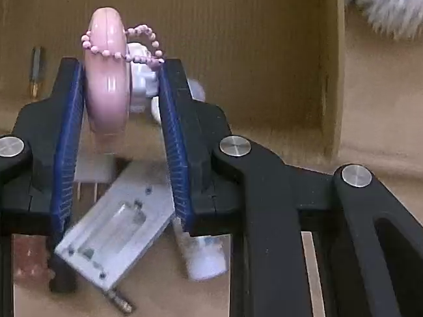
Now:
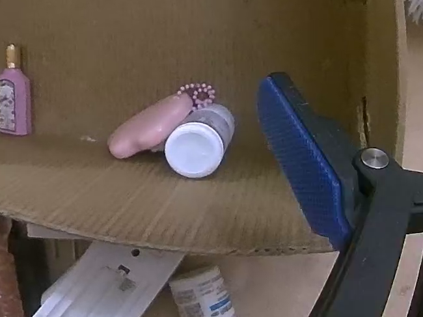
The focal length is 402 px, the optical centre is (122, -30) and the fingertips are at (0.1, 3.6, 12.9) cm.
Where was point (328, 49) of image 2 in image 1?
[304, 44]
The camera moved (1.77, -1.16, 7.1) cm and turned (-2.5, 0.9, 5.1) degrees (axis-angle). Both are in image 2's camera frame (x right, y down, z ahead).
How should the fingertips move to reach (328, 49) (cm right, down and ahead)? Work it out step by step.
Same point in image 1: (304, 44)
Lens distortion: large, but it has little effect on this depth
With the camera's turn undone = (304, 44) rotated by (2.5, -0.9, -5.1) degrees = (300, 10)
Shift in y = 10 - 49 = -39 px
Pixels from centre = 10 - (-30) = 40 px
Depth = (focal length * move down - pixels from centre * move ahead) / shift = (402 * (-1.16) - 40 * 7.1) / (-39) = (-466.32 - 284) / (-39) = -750.32 / (-39) = 19.2 cm
Right of the camera ~ 11.1 cm
Down from the camera ~ 4.2 cm
From the fingertips = (right, down, depth) - fingertips = (11.1, 4.2, 19.2) - (0.1, 3.6, 12.9) = (11.0, 0.6, 6.3) cm
Between the fingers? no
